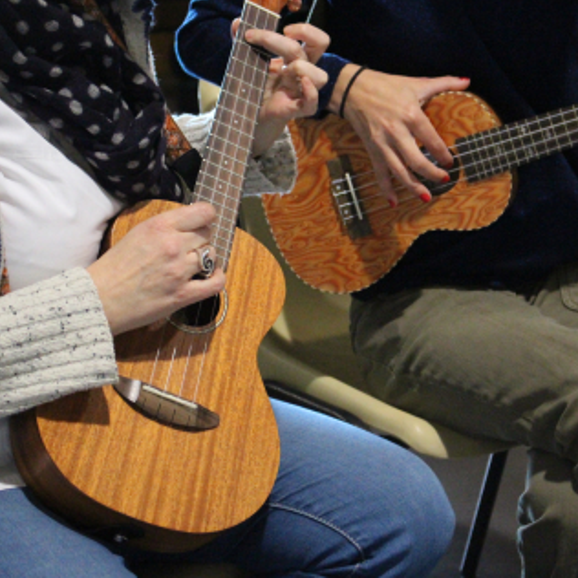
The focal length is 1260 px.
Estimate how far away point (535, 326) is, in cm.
127.3
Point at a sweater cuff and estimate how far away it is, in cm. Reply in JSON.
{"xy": [52, 341], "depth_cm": 96.6}
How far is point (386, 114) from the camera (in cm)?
131.3
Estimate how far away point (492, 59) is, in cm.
136.7
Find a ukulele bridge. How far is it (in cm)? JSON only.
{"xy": [167, 406], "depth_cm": 104.1}
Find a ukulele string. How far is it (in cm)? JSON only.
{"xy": [553, 125], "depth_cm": 134.6}
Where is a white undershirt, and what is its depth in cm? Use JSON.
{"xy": [35, 251], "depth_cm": 101.6}
